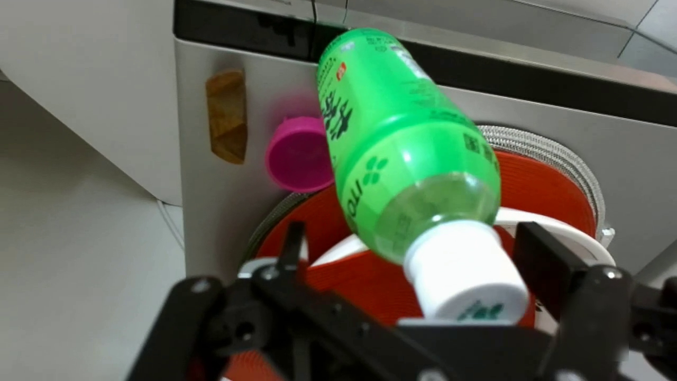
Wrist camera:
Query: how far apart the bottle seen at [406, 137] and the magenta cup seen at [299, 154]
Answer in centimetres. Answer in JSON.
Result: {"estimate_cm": 15.2}
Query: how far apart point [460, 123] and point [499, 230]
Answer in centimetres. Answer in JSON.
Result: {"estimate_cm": 24.2}
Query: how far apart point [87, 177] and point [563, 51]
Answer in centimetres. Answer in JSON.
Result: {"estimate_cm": 83.0}
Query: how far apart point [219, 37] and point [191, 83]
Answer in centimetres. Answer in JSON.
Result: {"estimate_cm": 3.8}
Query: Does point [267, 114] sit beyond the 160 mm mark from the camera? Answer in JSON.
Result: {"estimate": true}
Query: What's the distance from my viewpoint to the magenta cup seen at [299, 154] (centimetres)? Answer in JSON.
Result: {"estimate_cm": 28.1}
